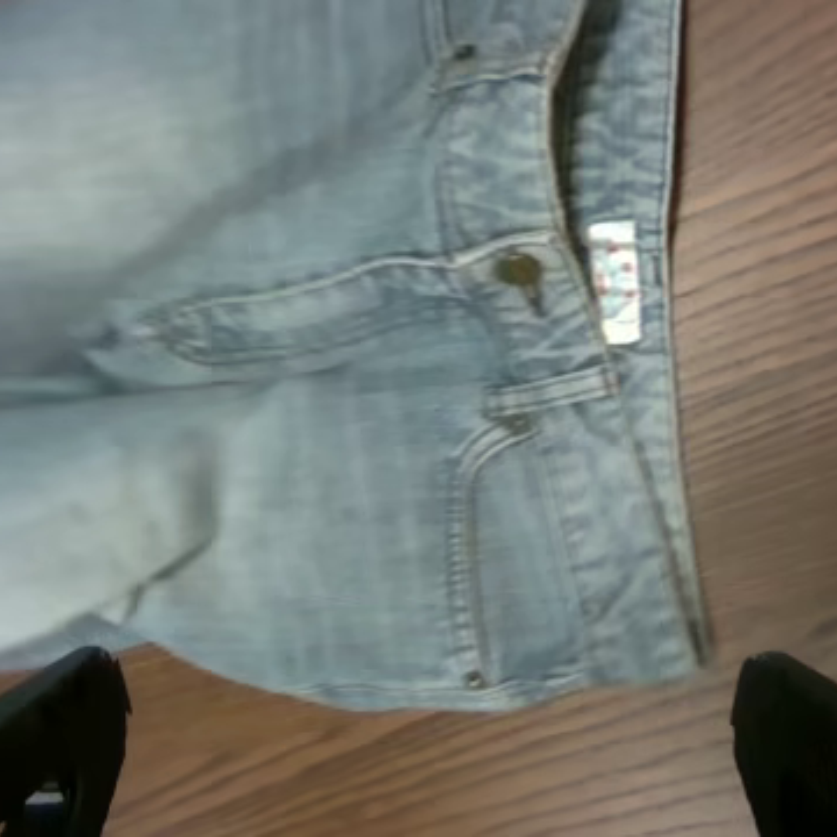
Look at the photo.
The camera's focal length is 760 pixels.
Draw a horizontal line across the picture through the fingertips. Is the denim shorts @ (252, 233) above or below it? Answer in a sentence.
The denim shorts @ (252, 233) appears above the fingertips in the picture.

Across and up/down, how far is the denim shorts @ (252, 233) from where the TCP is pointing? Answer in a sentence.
The move is 8.5 centimetres to the left and 0.1 centimetres up.

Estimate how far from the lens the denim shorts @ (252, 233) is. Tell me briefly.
Estimated at 35.8 centimetres.

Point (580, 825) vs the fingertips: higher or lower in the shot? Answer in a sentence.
Point (580, 825) is lower in the shot.

